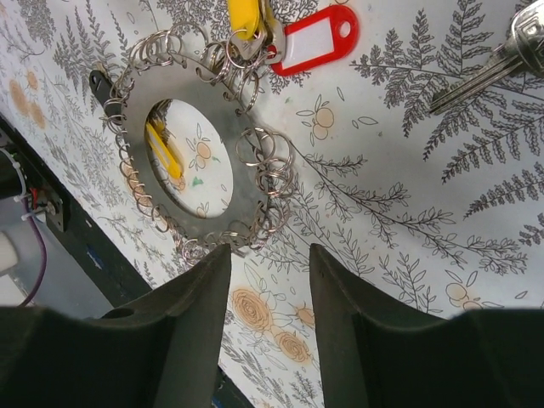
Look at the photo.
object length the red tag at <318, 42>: 0.038 metres
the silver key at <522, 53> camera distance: 0.112 metres
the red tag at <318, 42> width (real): 0.022 metres
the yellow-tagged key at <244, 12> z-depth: 0.161 metres
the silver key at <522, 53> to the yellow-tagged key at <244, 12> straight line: 0.118 metres
